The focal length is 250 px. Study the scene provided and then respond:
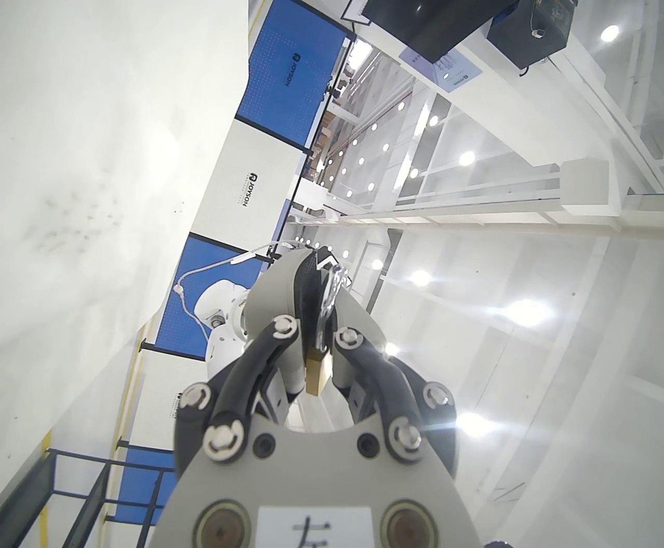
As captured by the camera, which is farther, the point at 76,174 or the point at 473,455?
the point at 473,455

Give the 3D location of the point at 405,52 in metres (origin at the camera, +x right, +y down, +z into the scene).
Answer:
(0.947, -2.513, 2.676)

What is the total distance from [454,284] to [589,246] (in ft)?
6.507

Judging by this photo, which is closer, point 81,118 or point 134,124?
point 81,118

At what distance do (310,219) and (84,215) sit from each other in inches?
294.91

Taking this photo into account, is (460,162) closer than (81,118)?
No

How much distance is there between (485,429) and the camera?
150.76 inches

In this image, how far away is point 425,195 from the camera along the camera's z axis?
535.2cm

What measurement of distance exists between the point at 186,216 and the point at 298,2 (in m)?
3.442

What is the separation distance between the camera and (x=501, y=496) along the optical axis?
3.479 m

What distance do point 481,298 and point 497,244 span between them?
0.982 metres

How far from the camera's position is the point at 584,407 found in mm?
2984

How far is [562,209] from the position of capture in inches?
126.76

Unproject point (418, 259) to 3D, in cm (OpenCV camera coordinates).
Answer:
(211.9, -31.3, 543.2)

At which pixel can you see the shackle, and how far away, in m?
(332, 283), 0.118 m

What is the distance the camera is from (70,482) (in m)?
1.797

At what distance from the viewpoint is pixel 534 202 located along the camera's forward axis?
11.558ft

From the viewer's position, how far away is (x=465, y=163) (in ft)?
15.261
